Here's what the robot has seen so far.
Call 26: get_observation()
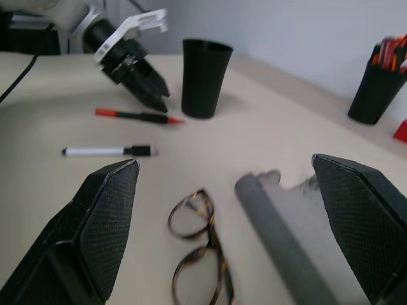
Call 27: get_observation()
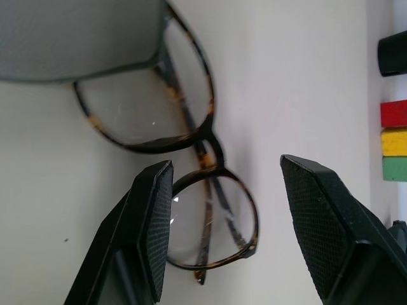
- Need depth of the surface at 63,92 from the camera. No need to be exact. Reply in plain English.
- Somewhere near 0.08 m.
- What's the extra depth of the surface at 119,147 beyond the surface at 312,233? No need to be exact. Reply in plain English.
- Approximately 0.02 m.
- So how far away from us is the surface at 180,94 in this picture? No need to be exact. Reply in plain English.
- Close to 0.11 m.
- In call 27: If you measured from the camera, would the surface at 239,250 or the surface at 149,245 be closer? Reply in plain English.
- The surface at 149,245 is the nearer one.
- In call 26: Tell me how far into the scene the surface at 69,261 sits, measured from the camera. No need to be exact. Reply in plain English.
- Approximately 0.06 m.
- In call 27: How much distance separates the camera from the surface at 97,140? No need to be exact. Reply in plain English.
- 0.09 m.
